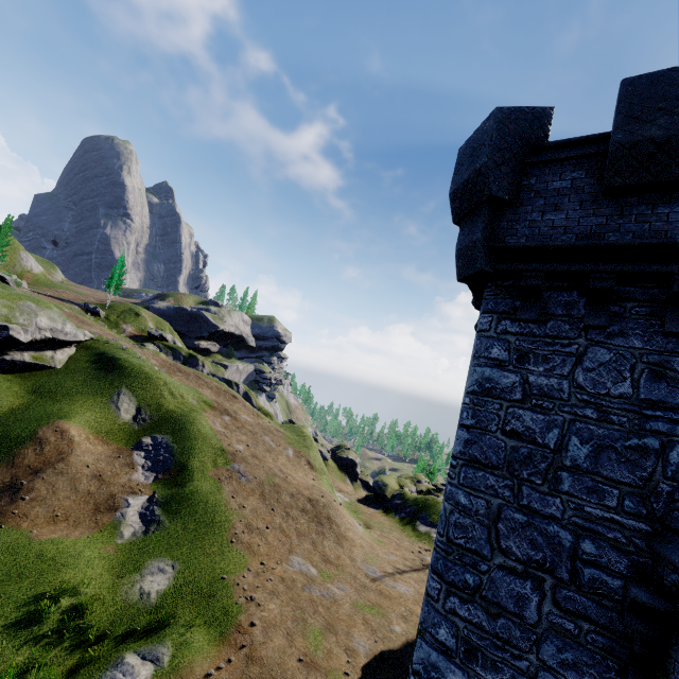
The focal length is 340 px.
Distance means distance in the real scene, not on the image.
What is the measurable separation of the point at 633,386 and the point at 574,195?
131 inches

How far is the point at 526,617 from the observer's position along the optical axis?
5.25 metres

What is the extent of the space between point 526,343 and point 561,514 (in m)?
2.80

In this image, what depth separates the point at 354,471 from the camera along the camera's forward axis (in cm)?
6066

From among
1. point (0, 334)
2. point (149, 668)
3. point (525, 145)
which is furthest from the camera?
point (0, 334)

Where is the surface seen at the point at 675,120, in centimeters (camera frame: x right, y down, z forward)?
(489, -319, 494)

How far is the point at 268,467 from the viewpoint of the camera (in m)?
30.5

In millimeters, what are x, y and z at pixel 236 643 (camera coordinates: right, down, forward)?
(-4311, 12667, 14148)

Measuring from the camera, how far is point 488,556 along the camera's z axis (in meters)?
5.70

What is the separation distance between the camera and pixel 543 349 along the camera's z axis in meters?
6.00

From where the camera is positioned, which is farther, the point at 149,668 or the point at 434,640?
the point at 149,668

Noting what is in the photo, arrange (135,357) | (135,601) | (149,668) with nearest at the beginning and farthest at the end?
(149,668) → (135,601) → (135,357)

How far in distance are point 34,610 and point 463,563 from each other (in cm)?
1839

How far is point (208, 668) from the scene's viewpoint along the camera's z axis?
42.1 ft

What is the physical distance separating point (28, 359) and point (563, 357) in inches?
1591

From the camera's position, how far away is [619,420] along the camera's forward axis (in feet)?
17.2

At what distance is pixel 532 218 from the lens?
6180 mm

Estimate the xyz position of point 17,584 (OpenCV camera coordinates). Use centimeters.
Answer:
(-1409, 1070, 1486)

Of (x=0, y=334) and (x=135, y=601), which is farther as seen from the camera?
(x=0, y=334)

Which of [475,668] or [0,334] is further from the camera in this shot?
[0,334]

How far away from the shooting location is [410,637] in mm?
16844

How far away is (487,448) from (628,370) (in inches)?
98.4

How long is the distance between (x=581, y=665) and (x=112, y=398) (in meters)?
35.7
